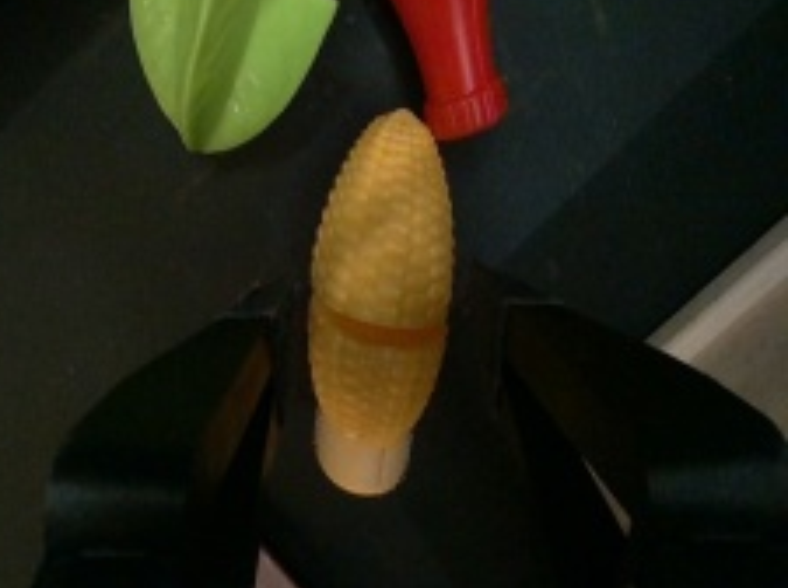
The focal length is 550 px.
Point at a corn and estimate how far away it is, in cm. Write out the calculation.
Pixel: (379, 285)
Endpoints: (309, 302), (450, 302)
Span in the image = 450 - 309 = 141 px
Actual span ≈ 3.6 cm
Depth = focal length * actual span / span in the image = 550 * 3.6 / 141 = 14.0 cm
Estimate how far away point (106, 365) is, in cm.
17.5
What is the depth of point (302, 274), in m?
0.171
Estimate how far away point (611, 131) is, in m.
0.164
